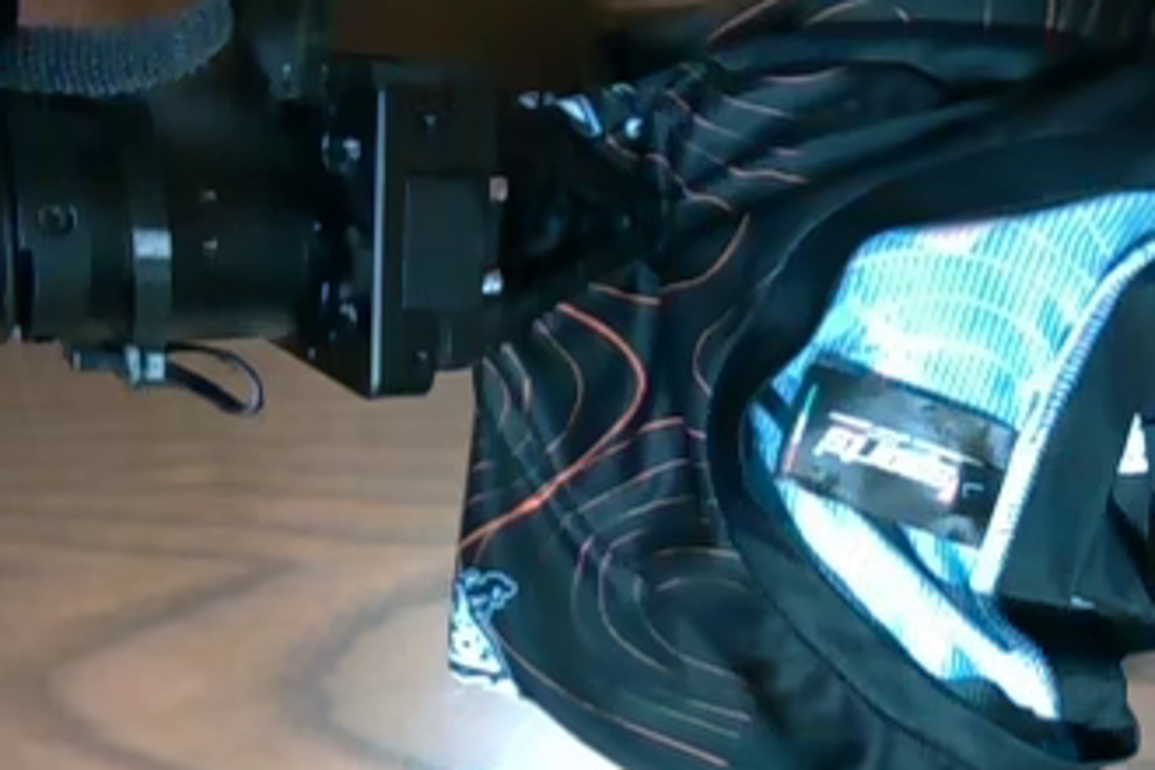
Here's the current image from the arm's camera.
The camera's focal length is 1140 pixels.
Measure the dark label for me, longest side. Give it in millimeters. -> 53 mm
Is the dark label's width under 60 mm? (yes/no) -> yes
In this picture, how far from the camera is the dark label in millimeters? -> 285 mm
